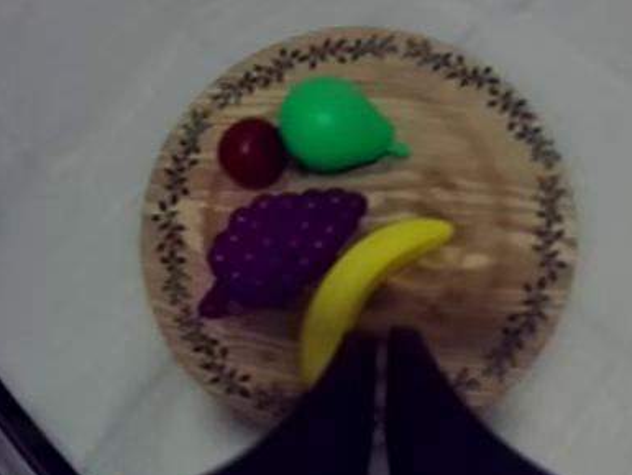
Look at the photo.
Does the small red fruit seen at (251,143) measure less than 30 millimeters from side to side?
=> Nope
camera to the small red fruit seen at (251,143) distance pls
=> 421 millimeters
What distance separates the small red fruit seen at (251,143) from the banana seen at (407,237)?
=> 123 millimeters
